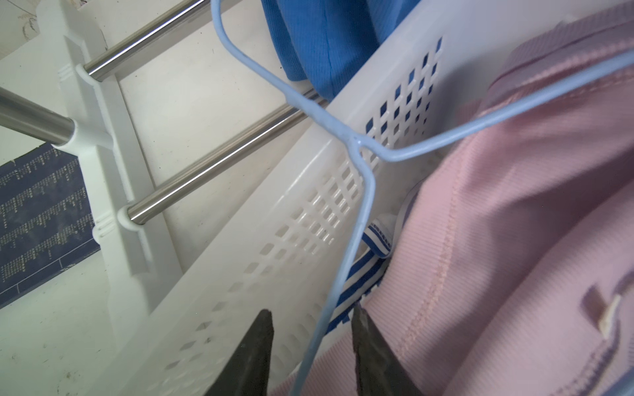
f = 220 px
Query: Tell me how far into the scene the white basket located at (269,263) sits, measured from the camera. Use cm. A rough figure will do. Digits only.
Result: 11
Query: what in-plane offset gets the end effector aligned with the white basket located at (269,263) in the wrist cam view
Use cm. A rough figure will do. Digits only. Use signs: + is left and down.
Result: [+2, -1]
